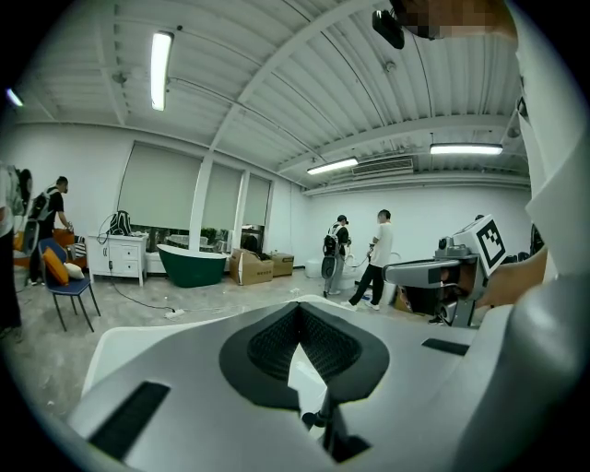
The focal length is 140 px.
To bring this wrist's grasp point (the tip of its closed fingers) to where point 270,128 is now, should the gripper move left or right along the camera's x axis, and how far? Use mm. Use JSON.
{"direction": "left", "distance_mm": 434}

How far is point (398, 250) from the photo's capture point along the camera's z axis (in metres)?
2.66

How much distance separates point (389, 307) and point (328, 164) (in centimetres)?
282.6

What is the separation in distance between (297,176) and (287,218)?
1.25 metres

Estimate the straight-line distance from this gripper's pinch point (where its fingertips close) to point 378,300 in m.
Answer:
2.47

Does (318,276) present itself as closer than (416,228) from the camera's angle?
No

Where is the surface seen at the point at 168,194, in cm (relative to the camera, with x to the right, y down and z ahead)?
(-247.4, -79.8, 208.9)

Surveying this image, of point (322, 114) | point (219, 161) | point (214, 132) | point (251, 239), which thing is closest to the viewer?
point (322, 114)

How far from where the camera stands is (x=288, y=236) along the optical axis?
4.05 metres

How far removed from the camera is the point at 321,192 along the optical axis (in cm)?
389.2

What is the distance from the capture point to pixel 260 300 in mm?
2013

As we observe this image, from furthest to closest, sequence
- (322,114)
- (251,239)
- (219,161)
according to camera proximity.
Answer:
(251,239)
(219,161)
(322,114)

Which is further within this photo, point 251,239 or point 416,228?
point 251,239

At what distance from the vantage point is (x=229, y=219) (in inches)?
121.45

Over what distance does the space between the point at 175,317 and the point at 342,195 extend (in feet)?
13.93

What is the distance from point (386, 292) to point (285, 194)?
11.163ft

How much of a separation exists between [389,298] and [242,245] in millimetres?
3331

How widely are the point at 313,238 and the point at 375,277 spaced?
254.8cm

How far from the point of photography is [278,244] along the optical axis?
386.6 centimetres

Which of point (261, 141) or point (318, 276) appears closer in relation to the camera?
point (261, 141)

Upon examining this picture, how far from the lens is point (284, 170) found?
3.18m

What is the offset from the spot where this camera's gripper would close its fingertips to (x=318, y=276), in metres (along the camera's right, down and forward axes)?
(0.587, 1.022, 3.417)

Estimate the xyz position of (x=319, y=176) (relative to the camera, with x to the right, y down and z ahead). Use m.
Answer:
(0.661, -1.633, 3.682)

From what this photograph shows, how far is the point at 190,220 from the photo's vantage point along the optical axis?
247.9 cm

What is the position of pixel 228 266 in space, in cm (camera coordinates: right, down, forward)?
(-150.0, 71.0, 287.9)

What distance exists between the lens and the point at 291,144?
7.969 ft

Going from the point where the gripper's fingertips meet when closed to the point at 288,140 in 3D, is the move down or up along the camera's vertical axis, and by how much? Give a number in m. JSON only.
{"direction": "up", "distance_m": 1.836}
